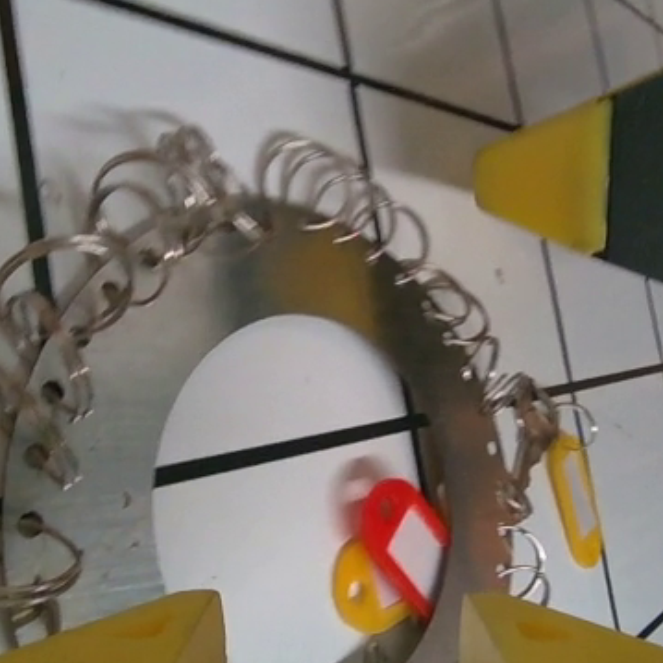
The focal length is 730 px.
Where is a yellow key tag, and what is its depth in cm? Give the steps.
Location: (567, 464)
Opposite edges: (562, 433), (586, 565)
Apparent size = √((586 - 562)² + (565 - 433)²) = 134 px
Physical size ≈ 4.7 cm
Depth = focal length × physical size / apparent size = 730 × 4.7 / 134 = 25.6 cm
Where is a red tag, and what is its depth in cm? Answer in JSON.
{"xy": [403, 530], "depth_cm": 18.1}
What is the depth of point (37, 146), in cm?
13.6
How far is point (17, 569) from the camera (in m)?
0.12
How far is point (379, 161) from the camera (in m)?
0.21
